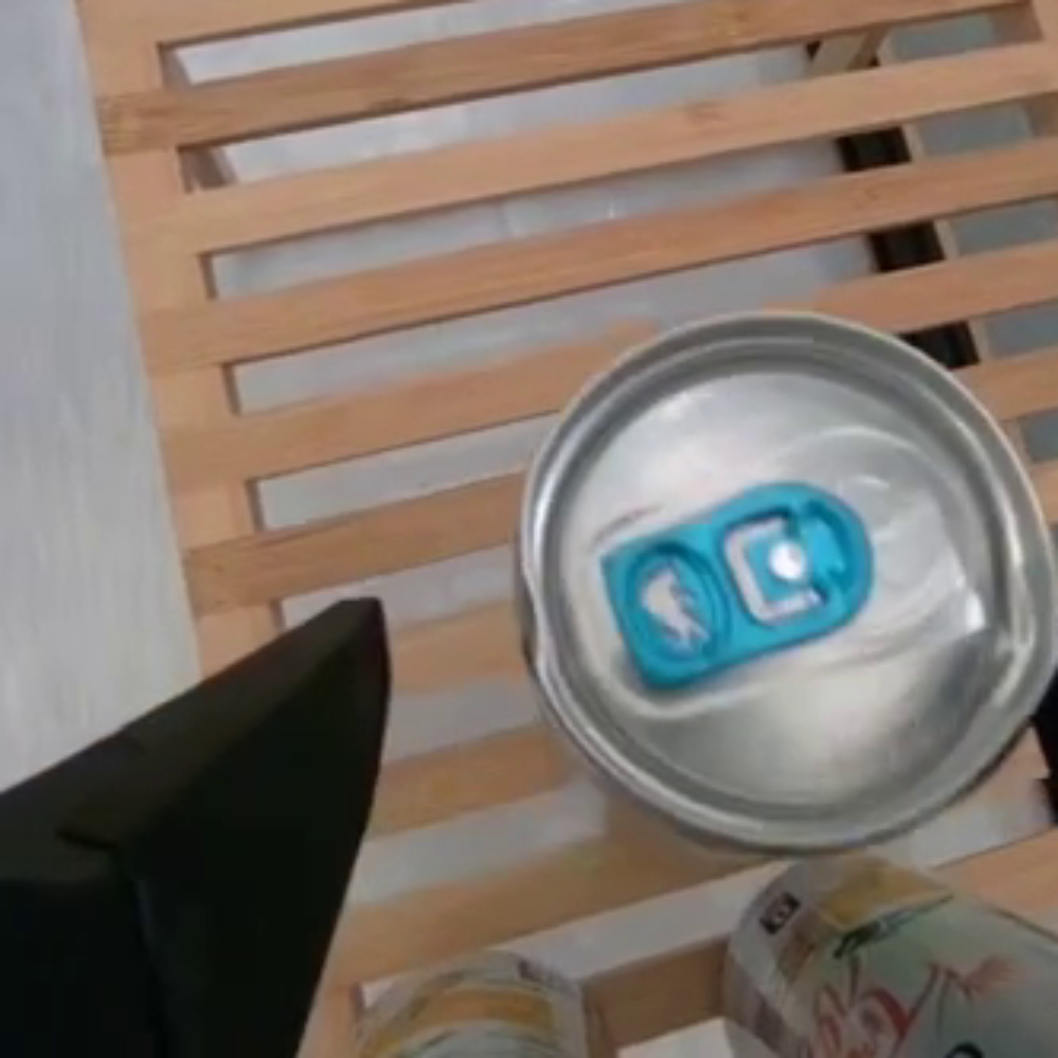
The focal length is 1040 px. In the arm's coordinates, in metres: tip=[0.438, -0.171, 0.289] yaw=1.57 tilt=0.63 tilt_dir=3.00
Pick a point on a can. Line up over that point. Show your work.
Can: at (789, 583)
Spot straight below the gripper: (706, 662)
Error right in the image ≈ 0.005 m
Error up in the image ≈ 0.006 m
Image right, in the arm's axes = (cos(yaw), sin(yaw)) = (cos(1.57), sin(1.57)) = (0.001, 1.000)
Image up, in the arm's axes = (-sin(yaw), cos(yaw)) = (-1.000, 0.001)
Move = error right · image right + error up · image up = 0.005 · (0.001, 1.000) + 0.006 · (-1.000, 0.001) = (-0.006, 0.005) m
Goal = tip + move = (0.438, -0.171) + (-0.006, 0.005) = (0.432, -0.166) m
Distance to move = √((-0.006)² + 0.005²) = 0.008 m
Already lined up (within 0.02 m)? 0.008 < 0.02, so yes
